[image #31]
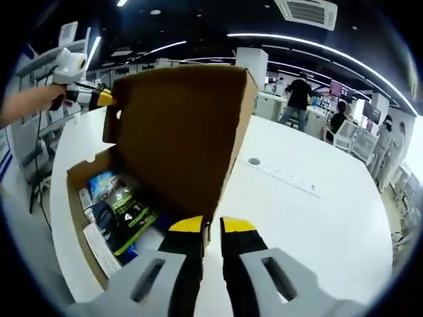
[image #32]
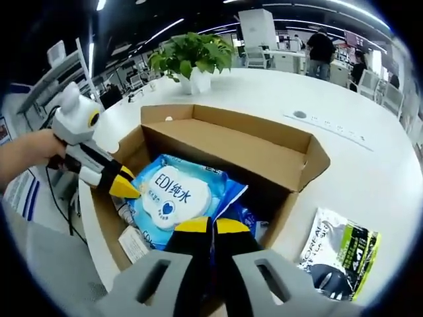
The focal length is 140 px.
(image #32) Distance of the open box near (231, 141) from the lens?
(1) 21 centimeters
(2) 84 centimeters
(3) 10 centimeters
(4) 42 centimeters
1
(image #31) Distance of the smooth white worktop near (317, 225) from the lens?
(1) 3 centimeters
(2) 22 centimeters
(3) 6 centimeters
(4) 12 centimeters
2
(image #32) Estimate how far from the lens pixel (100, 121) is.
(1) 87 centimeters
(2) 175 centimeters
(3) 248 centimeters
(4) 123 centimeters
1
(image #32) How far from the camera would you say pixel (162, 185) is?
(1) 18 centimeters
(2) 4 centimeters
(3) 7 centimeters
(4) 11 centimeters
1
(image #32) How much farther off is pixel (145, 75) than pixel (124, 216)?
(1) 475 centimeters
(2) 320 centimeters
1
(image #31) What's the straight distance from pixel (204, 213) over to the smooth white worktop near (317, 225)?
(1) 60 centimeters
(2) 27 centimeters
2
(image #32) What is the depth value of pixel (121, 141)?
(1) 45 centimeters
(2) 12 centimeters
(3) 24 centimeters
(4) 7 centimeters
3
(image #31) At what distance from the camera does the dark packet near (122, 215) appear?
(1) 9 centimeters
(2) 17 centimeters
2
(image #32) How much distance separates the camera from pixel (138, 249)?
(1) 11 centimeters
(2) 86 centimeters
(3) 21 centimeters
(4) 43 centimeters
1
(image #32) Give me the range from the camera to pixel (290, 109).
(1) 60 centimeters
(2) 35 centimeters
2
